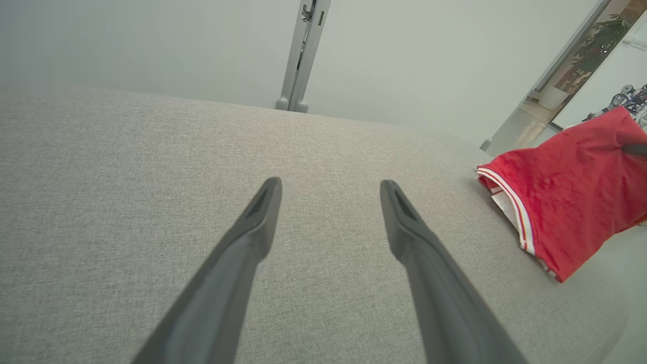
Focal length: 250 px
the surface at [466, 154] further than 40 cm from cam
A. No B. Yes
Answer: B.
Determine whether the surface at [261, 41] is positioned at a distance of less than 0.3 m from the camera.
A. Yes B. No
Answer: B.
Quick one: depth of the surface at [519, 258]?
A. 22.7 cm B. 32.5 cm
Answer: B.
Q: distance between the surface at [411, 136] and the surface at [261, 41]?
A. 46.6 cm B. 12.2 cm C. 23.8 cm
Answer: A.
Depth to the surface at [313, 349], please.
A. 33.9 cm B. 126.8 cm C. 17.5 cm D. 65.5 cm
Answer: C.
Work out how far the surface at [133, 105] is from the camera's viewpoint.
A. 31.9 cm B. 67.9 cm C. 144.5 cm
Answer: A.
